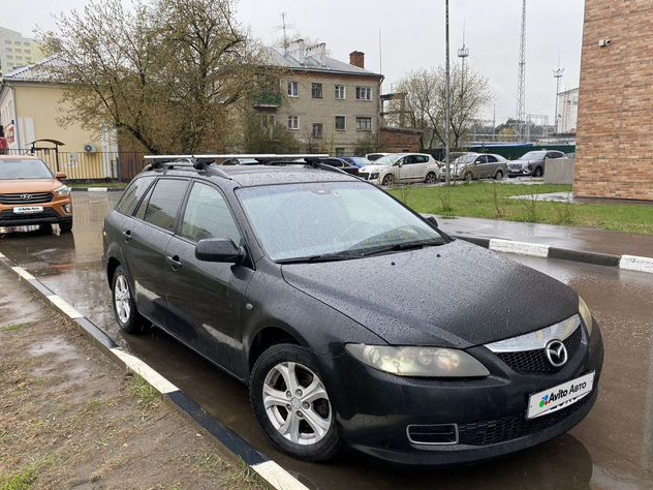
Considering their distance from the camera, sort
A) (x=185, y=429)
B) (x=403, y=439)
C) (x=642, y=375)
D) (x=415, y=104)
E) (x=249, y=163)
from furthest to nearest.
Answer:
(x=415, y=104), (x=249, y=163), (x=642, y=375), (x=185, y=429), (x=403, y=439)

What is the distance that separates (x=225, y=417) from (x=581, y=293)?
486cm

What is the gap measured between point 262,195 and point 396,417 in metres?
1.99

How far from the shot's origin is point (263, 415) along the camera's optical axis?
128 inches

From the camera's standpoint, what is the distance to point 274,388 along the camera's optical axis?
10.5 feet

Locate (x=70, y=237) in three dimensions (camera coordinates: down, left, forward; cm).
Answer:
(-17, 559, 1251)

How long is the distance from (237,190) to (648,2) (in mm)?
14563

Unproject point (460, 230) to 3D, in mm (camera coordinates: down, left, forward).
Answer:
(-303, -2713, 11496)

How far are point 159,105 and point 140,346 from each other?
75.1ft

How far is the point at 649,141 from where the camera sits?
14441 millimetres

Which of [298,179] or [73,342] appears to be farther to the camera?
[73,342]

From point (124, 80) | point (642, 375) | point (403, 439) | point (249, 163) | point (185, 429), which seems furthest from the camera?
point (124, 80)

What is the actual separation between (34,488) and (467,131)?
186ft

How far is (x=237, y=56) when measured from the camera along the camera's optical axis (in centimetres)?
2738

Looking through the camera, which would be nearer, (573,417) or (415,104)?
(573,417)

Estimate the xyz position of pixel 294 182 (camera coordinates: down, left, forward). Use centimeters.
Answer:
(-47, 24, 429)

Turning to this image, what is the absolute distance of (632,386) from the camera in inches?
157

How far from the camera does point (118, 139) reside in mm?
31940

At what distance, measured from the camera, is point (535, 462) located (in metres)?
3.01

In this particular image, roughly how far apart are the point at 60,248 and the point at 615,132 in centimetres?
1386

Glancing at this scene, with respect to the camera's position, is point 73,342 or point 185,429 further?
point 73,342

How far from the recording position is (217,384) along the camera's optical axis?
4.28m

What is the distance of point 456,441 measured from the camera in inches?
103
